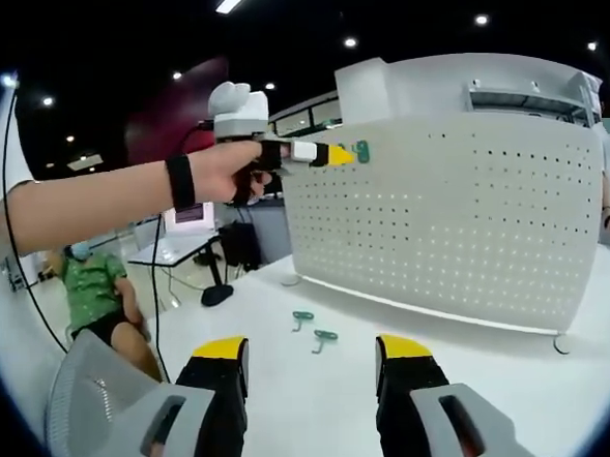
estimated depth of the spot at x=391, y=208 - 37.5 centimeters
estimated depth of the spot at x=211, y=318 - 44.5 centimeters
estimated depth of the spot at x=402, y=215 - 36.5 centimeters
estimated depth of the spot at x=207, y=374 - 6.6 centimeters
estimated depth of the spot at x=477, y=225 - 27.0 centimeters
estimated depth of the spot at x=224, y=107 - 21.1 centimeters
